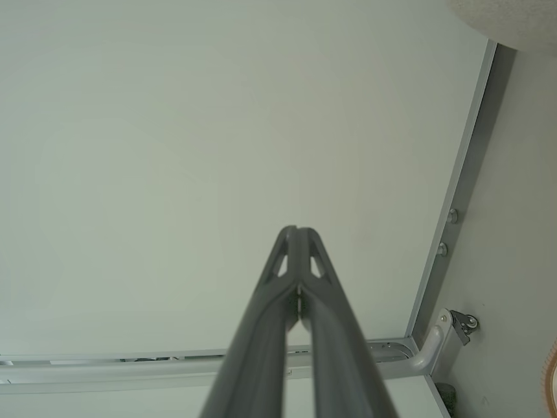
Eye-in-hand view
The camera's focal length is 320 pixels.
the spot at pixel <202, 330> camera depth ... 85.5 centimeters.
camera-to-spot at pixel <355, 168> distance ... 67.1 centimeters.
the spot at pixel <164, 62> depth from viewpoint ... 56.0 centimeters.
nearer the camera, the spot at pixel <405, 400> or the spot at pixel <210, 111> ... The spot at pixel <210, 111>.
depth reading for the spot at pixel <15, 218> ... 66.3 centimeters.
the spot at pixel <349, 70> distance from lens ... 58.0 centimeters.
